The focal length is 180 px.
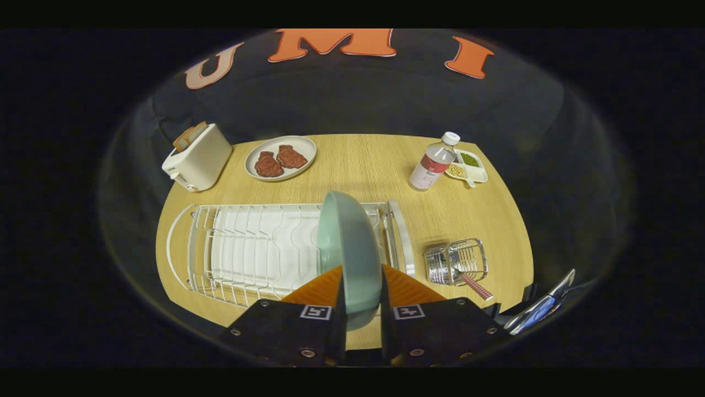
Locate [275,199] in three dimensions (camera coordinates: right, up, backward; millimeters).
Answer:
(-177, 0, -390)

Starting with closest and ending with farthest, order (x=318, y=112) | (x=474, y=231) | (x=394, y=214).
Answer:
(x=394, y=214), (x=474, y=231), (x=318, y=112)

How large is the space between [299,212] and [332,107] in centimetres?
34.5

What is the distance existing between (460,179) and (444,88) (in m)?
0.315

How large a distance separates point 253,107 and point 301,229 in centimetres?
43.9

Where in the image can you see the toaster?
[197,158]

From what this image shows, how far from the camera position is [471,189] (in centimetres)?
42.0

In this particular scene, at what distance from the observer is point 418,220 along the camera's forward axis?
0.369 metres

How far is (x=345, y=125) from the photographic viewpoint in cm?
51.4

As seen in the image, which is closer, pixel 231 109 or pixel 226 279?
pixel 226 279

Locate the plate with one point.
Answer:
(348, 248)

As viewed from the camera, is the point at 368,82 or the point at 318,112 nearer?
the point at 368,82

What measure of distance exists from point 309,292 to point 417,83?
0.555 meters

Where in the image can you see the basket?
(457, 260)

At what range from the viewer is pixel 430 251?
30.7cm

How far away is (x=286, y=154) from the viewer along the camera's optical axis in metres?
0.439

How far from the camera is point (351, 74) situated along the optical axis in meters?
0.363

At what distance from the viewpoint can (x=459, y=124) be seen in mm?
493

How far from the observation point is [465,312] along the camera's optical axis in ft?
0.188

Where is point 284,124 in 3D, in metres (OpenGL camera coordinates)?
(-0.212, 0.265, -0.497)
